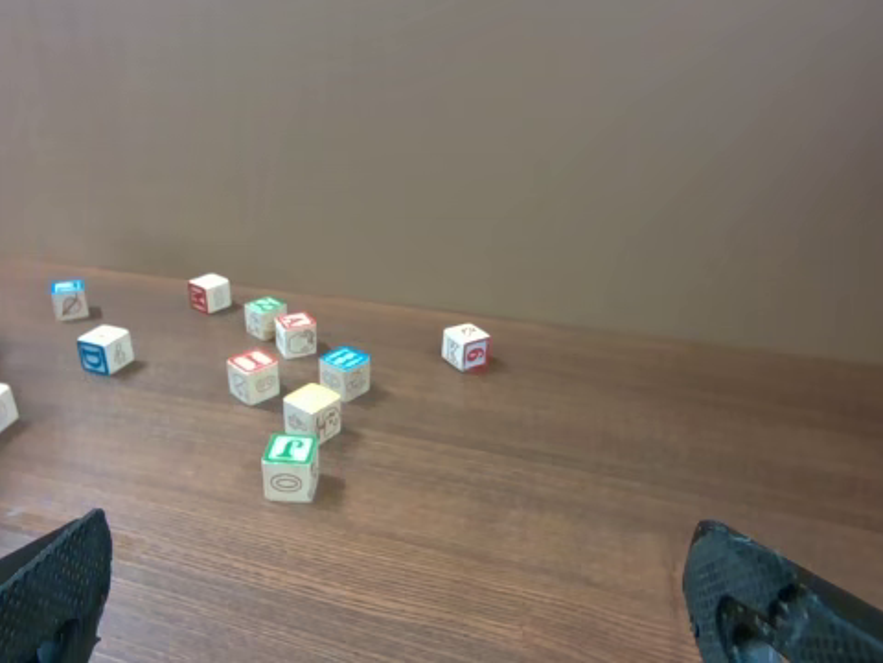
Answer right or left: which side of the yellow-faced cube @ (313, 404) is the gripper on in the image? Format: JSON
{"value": "right"}
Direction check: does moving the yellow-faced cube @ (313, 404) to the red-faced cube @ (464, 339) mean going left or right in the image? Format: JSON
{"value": "right"}
